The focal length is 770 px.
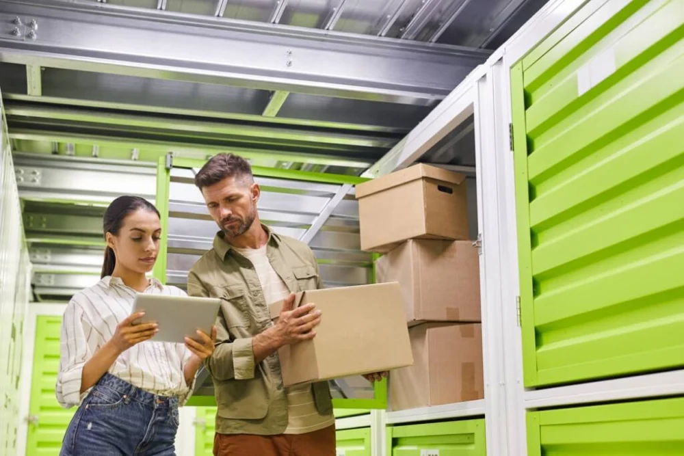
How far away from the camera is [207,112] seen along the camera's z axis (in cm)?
375

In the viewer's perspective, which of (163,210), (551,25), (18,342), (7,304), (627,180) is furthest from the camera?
(18,342)

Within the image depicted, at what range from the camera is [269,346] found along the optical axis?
279cm

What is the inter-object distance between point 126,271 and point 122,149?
238 centimetres

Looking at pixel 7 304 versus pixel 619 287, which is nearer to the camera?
pixel 619 287

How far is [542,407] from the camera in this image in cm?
250

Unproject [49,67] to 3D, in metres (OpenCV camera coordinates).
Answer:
(-1.29, -0.71, 3.39)

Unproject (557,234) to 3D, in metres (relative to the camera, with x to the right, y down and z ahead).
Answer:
(0.69, 0.02, 2.47)

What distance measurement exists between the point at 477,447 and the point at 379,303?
2.25 feet

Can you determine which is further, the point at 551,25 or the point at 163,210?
the point at 163,210

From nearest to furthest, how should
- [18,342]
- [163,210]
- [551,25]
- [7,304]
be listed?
[551,25] → [163,210] → [7,304] → [18,342]

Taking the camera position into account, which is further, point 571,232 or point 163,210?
point 163,210

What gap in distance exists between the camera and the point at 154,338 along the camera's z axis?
249 centimetres

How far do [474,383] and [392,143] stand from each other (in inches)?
54.7

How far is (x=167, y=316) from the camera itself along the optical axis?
246cm

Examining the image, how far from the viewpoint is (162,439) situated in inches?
99.8

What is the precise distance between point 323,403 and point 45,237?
4.08 metres

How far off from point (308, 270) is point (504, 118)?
3.31 feet

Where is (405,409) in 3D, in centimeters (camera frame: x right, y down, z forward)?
(30, 86, 362)

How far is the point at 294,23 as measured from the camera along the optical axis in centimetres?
336

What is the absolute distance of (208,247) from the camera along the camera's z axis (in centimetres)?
383

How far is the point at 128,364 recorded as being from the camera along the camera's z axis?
8.19ft

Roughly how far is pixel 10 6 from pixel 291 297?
1.63m
